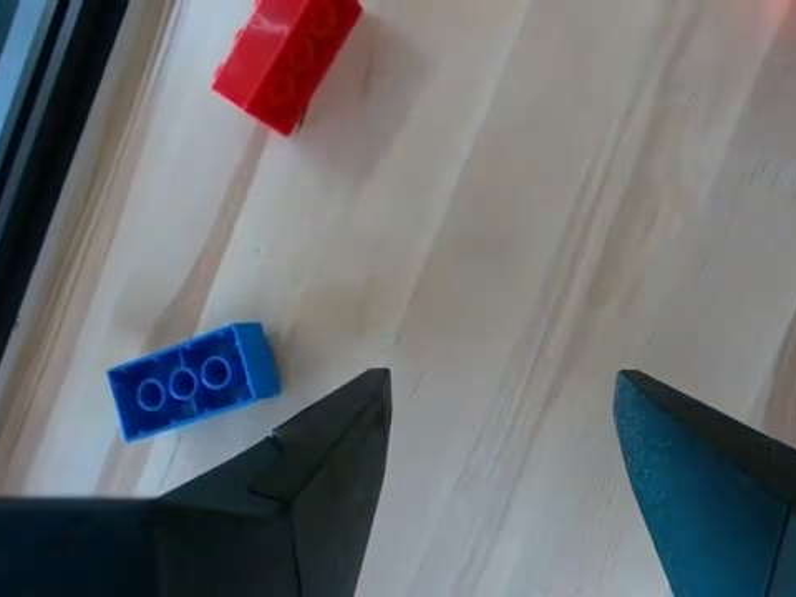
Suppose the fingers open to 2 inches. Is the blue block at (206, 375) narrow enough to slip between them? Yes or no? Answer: Yes
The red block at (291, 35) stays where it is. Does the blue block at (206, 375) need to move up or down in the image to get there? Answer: Up
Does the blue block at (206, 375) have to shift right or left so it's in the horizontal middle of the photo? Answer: Right
